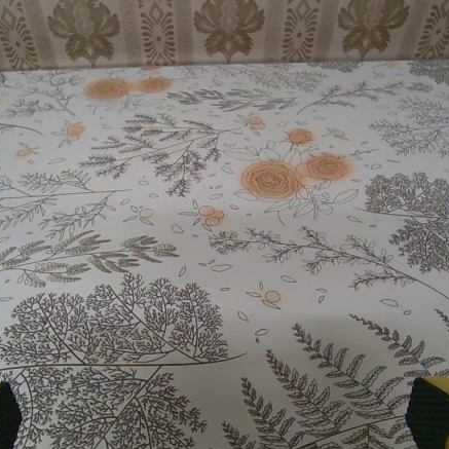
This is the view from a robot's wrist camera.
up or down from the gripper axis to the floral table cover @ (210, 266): down
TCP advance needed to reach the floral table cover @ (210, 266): 125 millimeters
